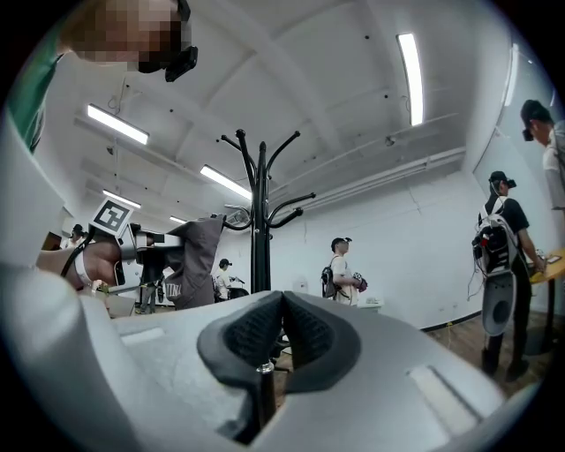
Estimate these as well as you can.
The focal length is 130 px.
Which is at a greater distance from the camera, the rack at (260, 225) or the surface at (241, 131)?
The rack at (260, 225).
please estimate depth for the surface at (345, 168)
Roughly 2.99 m.
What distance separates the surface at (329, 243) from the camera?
Roughly 2.92 m.
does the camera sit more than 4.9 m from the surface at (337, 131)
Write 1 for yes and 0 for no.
0
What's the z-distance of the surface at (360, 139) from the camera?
Roughly 2.55 m.
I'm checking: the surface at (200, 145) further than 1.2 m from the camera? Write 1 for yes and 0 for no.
1
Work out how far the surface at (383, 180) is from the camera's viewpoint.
Roughly 2.21 m.
